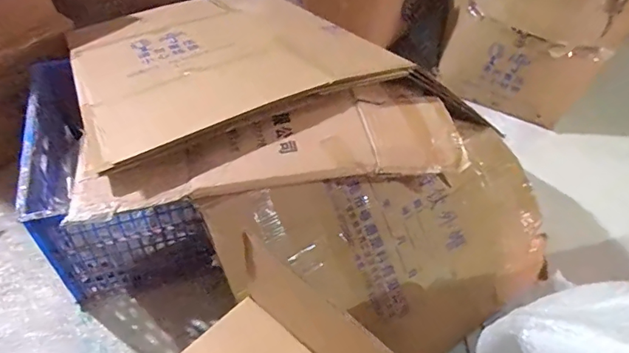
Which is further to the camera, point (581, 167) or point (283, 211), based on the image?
point (581, 167)

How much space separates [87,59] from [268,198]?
0.656m

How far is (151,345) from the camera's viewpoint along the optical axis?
4.207ft

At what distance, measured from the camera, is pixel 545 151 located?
75.52 inches

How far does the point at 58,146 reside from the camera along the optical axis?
1.191m

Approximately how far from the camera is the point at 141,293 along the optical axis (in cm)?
130.2

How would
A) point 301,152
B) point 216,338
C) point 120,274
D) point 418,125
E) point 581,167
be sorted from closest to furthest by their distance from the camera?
point 216,338, point 301,152, point 418,125, point 120,274, point 581,167

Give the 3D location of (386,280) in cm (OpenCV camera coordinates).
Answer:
(17.8, 25.7, 117.2)

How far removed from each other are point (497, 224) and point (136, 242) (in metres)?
1.029

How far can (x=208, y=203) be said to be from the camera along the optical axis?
0.967m

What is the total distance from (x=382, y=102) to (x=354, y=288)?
0.461m

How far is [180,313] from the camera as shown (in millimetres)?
1313

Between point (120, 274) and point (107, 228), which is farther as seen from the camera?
point (120, 274)

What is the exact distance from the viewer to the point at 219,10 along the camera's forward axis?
4.557 ft

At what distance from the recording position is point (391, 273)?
1172 mm

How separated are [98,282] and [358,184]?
755 mm

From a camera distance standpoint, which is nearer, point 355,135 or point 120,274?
point 355,135

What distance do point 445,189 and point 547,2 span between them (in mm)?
875

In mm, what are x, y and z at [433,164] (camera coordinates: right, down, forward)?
(272, -30, 1075)

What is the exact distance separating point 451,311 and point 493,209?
337mm

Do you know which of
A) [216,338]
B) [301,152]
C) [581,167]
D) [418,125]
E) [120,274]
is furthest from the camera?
[581,167]

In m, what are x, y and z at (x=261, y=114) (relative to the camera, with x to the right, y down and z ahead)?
(-0.115, -0.134, 1.000)

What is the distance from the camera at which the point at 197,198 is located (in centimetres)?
94.6
